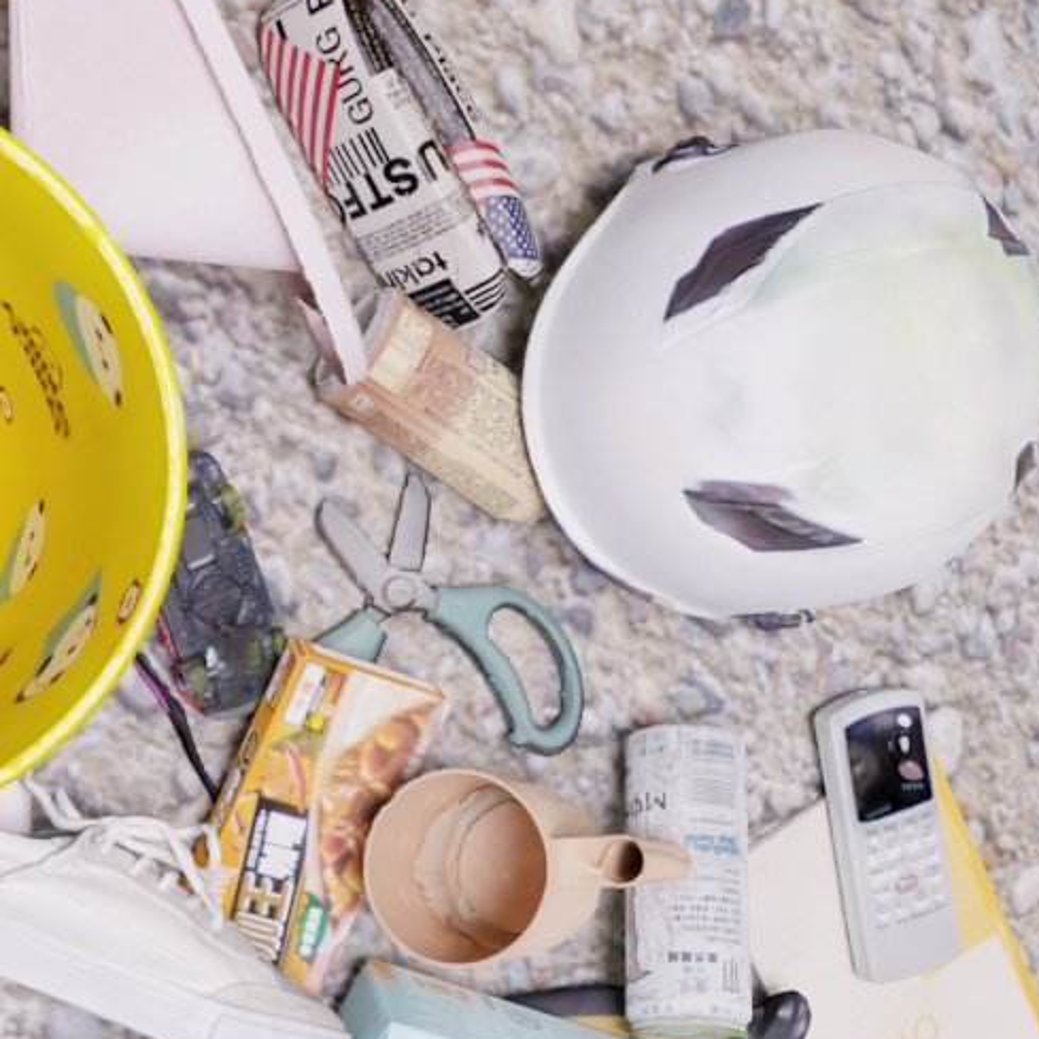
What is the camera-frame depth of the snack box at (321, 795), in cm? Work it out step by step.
Edges: (381, 665), (258, 956)
True size across the view ≈ 14.0 cm
Size in the image = √((381 − 258)² + (956 − 665)²) = 316 px
Focal length ≈ 1950 px
Distance = focal length × true size ÷ size in the image = 1950 × 14.0 ÷ 316 = 86.4 cm
